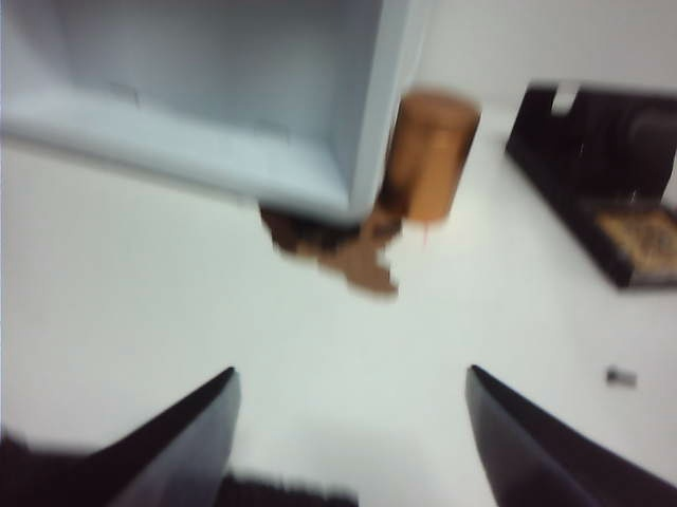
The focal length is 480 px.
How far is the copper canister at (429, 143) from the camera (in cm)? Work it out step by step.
Actual span: about 7.6 cm
Opposite edges: (405, 217), (446, 92)
Apparent span = sqrt((446 - 405)^2 + (217 - 92)^2) = 132 px
Distance from the camera = focal length * actual span / apparent span = 480 * 7.6 / 132 = 27.6 cm
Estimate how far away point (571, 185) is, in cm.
31.8
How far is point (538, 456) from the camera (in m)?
0.074
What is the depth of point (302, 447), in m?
0.184
